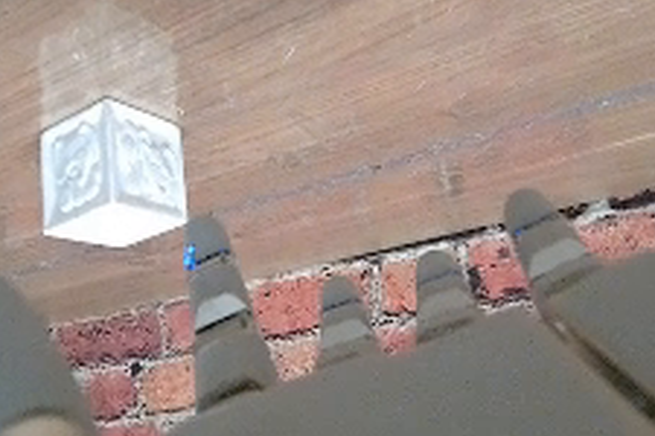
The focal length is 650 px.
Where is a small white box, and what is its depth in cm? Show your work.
Location: (112, 152)
Opposite edges: (42, 172), (181, 172)
Size in pixels = 181 − 42 = 139 px
Real size ≈ 7.2 cm
Depth = focal length × real size ÷ size in pixels = 650 × 7.2 ÷ 139 = 33.7 cm
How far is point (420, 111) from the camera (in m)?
0.39
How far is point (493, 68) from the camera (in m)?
0.34
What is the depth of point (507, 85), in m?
0.36
